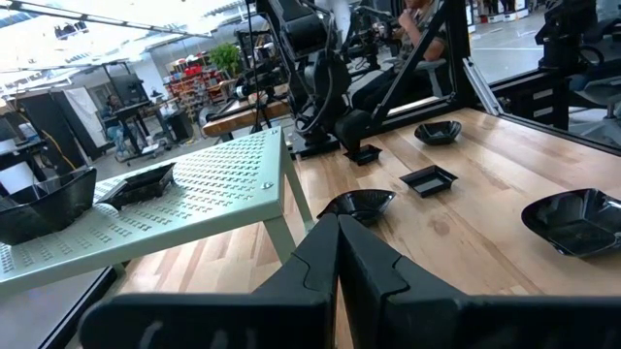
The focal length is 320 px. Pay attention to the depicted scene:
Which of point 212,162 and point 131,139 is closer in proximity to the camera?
point 212,162

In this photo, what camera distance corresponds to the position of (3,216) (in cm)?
31.6

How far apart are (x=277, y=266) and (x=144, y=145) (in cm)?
410.9

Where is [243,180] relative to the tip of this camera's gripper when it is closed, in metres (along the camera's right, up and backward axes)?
(-0.074, 0.016, -0.178)

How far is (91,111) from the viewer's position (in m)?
3.812

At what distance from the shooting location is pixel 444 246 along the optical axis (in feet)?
1.197

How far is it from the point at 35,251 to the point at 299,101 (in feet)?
1.506

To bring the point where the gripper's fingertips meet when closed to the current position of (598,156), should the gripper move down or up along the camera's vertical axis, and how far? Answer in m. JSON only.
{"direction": "up", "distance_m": 0.049}

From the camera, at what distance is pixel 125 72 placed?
4.095m

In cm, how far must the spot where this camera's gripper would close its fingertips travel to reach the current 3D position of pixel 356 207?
35.2

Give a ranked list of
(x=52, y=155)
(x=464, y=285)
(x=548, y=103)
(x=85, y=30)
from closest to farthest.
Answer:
1. (x=464, y=285)
2. (x=548, y=103)
3. (x=52, y=155)
4. (x=85, y=30)

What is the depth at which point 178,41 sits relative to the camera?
4.166 metres

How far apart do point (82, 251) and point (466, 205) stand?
43.4cm

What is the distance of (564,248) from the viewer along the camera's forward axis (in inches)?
11.24

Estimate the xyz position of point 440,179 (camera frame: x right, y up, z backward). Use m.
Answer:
(0.200, -0.004, -0.494)

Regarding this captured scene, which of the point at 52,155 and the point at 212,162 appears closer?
the point at 212,162

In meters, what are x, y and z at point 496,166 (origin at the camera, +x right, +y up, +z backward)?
(0.292, 0.018, -0.497)

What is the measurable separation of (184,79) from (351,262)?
452.7 centimetres

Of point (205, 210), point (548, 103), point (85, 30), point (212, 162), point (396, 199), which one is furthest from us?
point (85, 30)

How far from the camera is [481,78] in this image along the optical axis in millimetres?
693

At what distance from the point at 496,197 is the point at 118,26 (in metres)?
4.828

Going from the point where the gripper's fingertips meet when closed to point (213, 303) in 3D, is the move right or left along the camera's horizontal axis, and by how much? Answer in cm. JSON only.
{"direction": "left", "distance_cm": 2.1}

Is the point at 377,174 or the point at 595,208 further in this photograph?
the point at 377,174

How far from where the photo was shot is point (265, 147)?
380 millimetres

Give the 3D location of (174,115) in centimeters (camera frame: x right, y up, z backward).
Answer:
(-177.8, 78.8, -400.4)

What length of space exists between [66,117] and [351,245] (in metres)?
4.482

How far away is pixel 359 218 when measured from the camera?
448 mm
